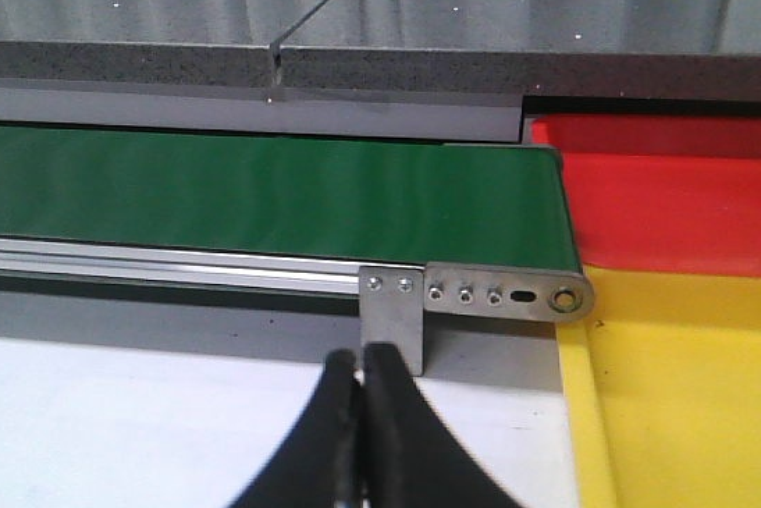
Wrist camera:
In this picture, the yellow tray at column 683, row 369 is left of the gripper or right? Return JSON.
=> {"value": "right"}
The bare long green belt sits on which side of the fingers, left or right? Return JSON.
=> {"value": "right"}
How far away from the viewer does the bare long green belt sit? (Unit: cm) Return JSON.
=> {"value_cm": 36.9}
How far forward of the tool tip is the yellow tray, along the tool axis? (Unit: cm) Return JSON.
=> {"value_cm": 21.6}
